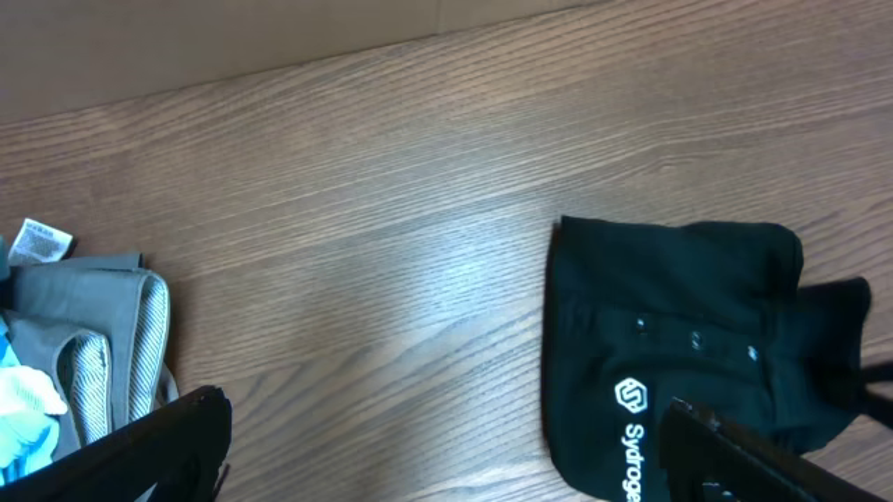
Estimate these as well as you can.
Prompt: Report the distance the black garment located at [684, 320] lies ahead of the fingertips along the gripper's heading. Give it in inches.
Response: 9.1in

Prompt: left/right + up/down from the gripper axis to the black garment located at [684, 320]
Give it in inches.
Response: right 7.5in, down 5.4in

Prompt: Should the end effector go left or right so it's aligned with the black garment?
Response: right

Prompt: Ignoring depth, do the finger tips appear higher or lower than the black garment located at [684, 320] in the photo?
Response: lower

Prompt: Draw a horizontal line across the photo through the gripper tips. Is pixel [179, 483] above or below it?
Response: below

